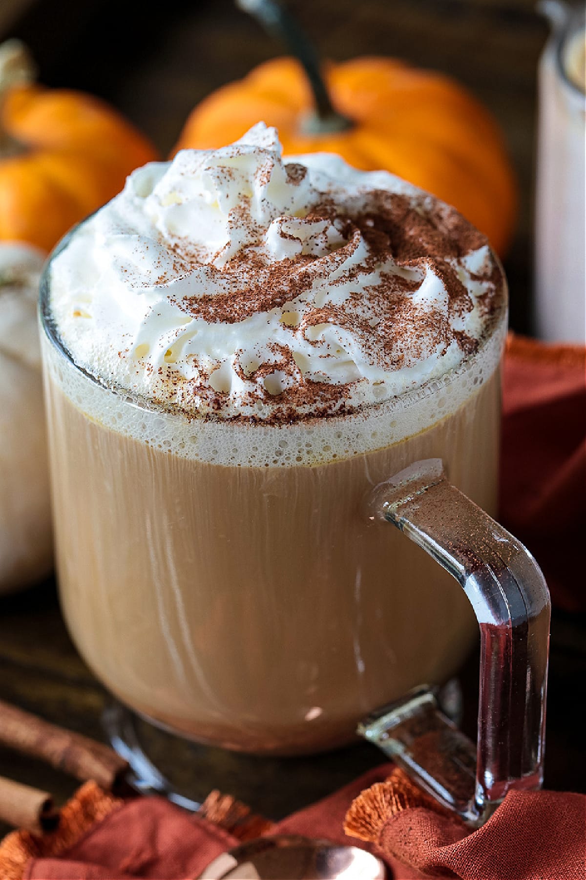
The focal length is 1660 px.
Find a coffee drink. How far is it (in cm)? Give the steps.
Location: (266, 438)
Edge pixels: (244, 746), (271, 130)
Apparent span = sqrt((271 - 244)^2 + (746 - 130)^2) = 617 px
True span: about 10.9 cm
Depth = focal length * true span / apparent span = 1660 * 10.9 / 617 = 29.3 cm
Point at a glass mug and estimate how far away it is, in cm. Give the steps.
Location: (296, 566)
Edge pixels: (53, 495), (546, 641)
Apparent span = sqrt((546 - 53)^2 + (641 - 495)^2) = 514 px
True span: about 9.1 cm
Depth = focal length * true span / apparent span = 1660 * 9.1 / 514 = 29.4 cm
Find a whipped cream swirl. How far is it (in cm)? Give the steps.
Location: (273, 285)
Edge pixels: (51, 282), (501, 285)
Apparent span = sqrt((501 - 51)^2 + (285 - 282)^2) = 450 px
True span: about 7.8 cm
Depth = focal length * true span / apparent span = 1660 * 7.8 / 450 = 28.8 cm
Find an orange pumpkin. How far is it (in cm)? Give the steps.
Location: (378, 131)
Edge pixels: (215, 92), (510, 168)
Apparent span = sqrt((510 - 215)^2 + (168 - 92)^2) = 305 px
True span: about 8.8 cm
Depth = focal length * true span / apparent span = 1660 * 8.8 / 305 = 47.9 cm
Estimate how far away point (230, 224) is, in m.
0.30
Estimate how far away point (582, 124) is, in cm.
38.9
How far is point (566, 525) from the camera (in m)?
0.36
